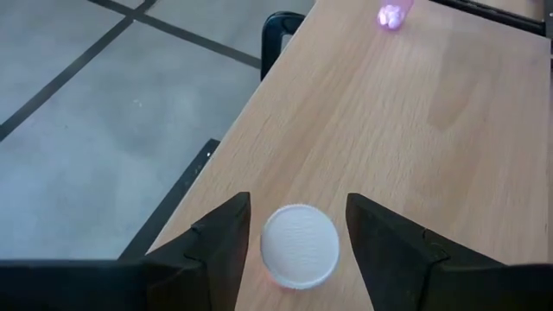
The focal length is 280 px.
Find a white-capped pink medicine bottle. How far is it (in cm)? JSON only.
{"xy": [299, 246], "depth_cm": 8.8}
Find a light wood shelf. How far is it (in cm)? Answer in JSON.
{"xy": [415, 130], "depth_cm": 18.2}
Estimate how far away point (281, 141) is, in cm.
17.4
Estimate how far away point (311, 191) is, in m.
0.16
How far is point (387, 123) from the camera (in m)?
0.18
